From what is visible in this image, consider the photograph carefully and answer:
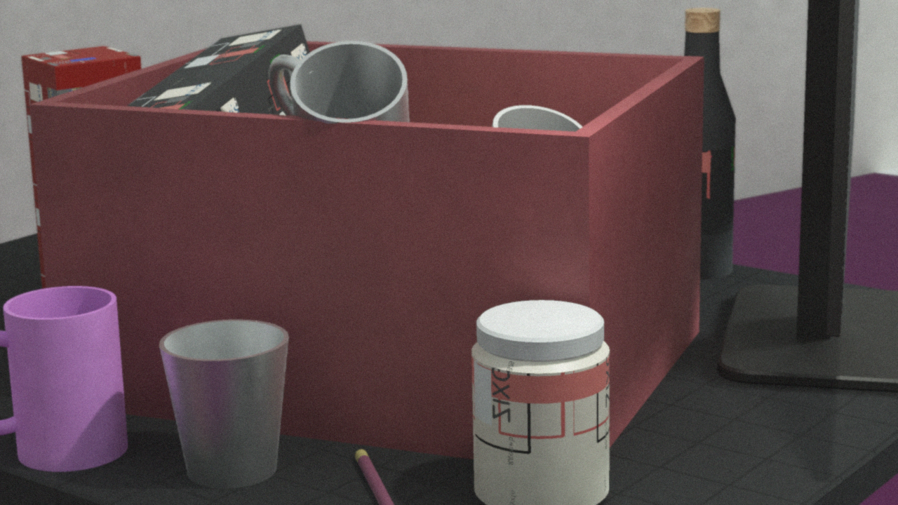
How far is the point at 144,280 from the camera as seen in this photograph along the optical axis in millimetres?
1187

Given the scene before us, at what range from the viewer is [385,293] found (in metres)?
1.12

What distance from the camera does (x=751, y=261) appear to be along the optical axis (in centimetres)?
478.7

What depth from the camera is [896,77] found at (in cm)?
572.8

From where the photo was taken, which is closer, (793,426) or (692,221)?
(793,426)

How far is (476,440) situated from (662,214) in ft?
0.87

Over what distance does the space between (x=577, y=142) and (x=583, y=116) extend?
0.30 m

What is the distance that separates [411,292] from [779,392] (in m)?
0.30

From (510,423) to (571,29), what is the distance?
402.9 centimetres

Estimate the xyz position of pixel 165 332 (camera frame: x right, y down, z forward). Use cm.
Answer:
(-19.6, 5.6, 119.2)

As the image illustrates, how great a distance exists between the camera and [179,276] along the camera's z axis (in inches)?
46.26

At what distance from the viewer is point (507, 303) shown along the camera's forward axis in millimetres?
1090

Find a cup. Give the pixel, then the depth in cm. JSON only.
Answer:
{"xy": [227, 398], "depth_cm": 106.7}

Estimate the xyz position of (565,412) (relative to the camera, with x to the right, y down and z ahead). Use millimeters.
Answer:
(68, 94, 1012)

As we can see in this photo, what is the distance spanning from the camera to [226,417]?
1072mm

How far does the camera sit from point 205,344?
1.13m

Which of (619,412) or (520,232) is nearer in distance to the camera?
(520,232)

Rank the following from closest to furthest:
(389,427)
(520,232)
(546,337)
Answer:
1. (546,337)
2. (520,232)
3. (389,427)
